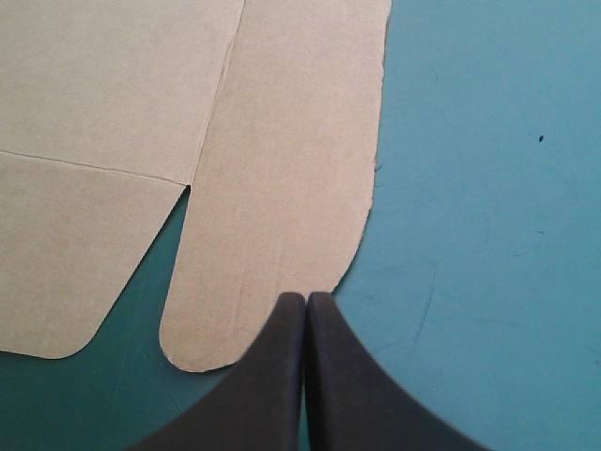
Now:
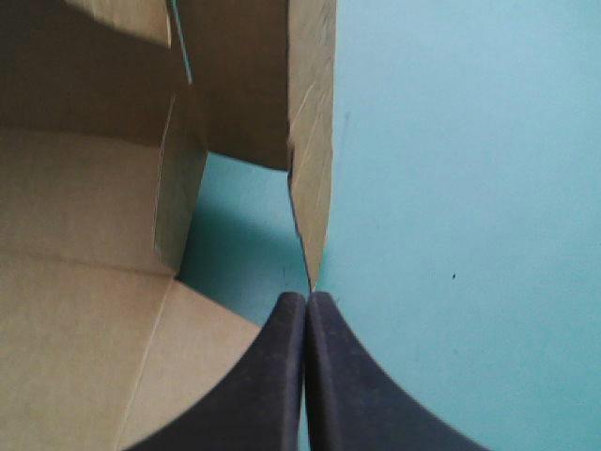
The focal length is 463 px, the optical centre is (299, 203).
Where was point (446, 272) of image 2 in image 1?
[530, 135]
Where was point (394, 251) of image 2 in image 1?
[461, 104]
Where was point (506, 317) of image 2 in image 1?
out of view
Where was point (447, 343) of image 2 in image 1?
[528, 221]
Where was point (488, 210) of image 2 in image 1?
[593, 54]
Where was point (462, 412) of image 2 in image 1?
[545, 306]
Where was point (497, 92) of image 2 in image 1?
out of view
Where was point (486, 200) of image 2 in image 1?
[591, 41]
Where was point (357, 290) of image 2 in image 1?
[408, 153]
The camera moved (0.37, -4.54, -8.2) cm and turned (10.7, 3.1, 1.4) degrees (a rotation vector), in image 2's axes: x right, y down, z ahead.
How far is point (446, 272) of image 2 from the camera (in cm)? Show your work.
Match in image 1: (530, 135)
Lens distortion: small
Corrected for the turn = (530, 135) rotated by (-10.7, -3.1, -1.4) degrees = (497, 217)
Disparity in y = 217 − 272 = -55 px
Pixels from centre = 217 − 203 = 14 px
Depth = (focal length × move down − pixels from centre × move ahead) / disparity = (463 × (-4.54) − 14 × (-8.2)) / (-55) = (-2102.02 − (-114.8)) / (-55) = -1987.22 / (-55) = 36.1 cm
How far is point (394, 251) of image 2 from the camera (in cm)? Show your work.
Match in image 1: (461, 104)
Lens distortion: small
Corrected for the turn = (461, 104) rotated by (-10.7, -3.1, -1.4) degrees = (429, 189)
Disparity in y = 189 − 251 = -62 px
Pixels from centre = 189 − 203 = -14 px
Depth = (focal length × move down − pixels from centre × move ahead) / disparity = (463 × (-4.54) − (-14) × (-8.2)) / (-62) = (-2102.02 − 114.8) / (-62) = -2216.82 / (-62) = 35.8 cm
